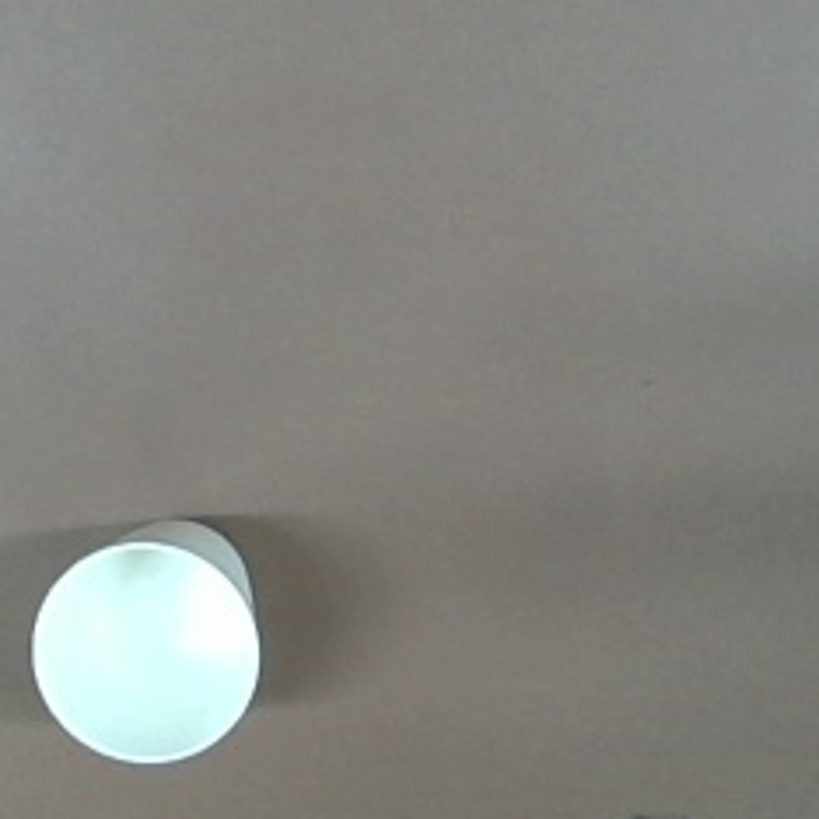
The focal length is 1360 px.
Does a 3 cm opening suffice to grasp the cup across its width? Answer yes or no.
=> no
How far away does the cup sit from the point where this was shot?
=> I'd estimate 46 cm.
